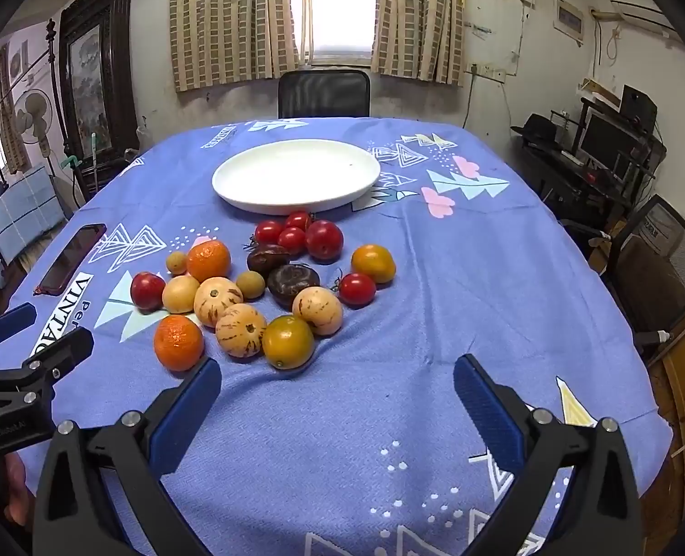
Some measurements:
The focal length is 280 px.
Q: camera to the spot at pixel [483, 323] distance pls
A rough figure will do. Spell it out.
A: nine inches
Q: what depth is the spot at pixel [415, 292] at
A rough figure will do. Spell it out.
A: ten inches
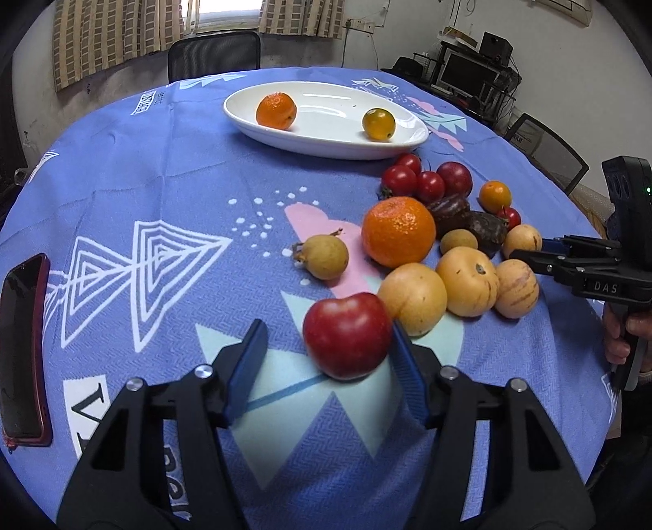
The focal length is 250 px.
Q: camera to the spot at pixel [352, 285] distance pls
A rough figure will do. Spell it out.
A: six inches
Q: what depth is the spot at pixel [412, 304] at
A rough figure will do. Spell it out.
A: five inches
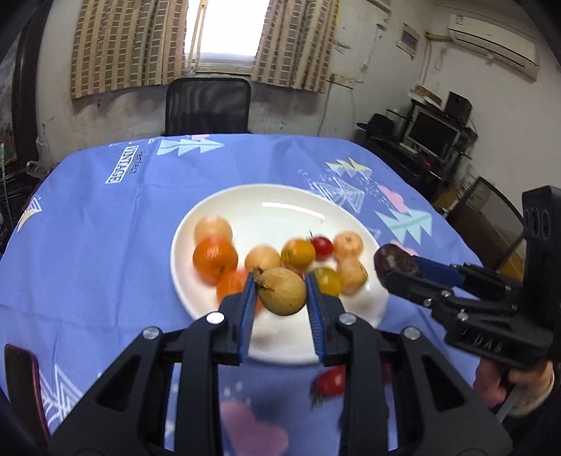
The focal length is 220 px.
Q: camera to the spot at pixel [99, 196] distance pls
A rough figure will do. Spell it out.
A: eleven inches
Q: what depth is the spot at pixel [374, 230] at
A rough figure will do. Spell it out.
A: thirteen inches
